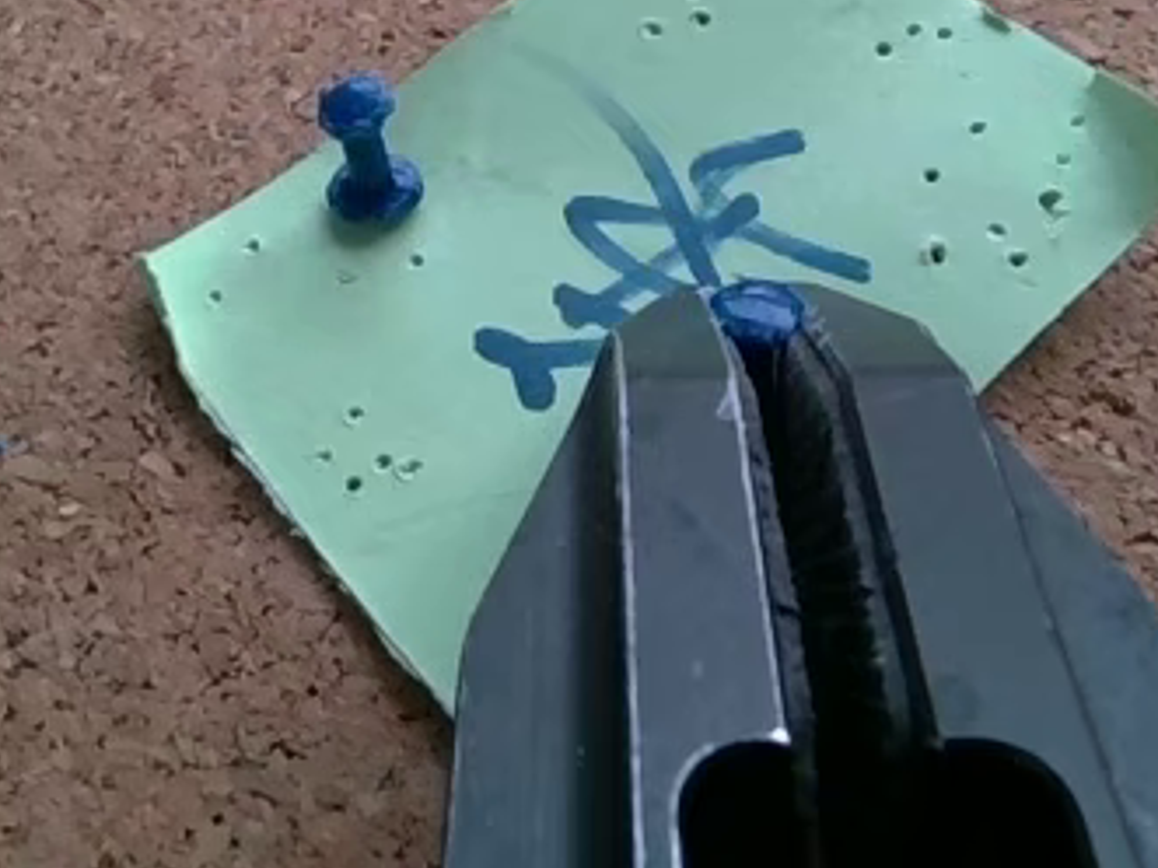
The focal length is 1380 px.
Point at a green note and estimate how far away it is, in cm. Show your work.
Location: (743, 64)
Endpoints: (290, 520), (993, 11)
Size in the image = √((993 − 290)² + (520 − 11)²) = 868 px
Actual size ≈ 7.4 cm
Distance from the camera = focal length × actual size ÷ size in the image = 1380 × 7.4 ÷ 868 = 11.8 cm
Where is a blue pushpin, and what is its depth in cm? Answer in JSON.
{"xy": [376, 187], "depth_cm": 11.3}
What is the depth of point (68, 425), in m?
0.11
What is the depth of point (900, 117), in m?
0.12
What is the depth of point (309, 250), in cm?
11.4
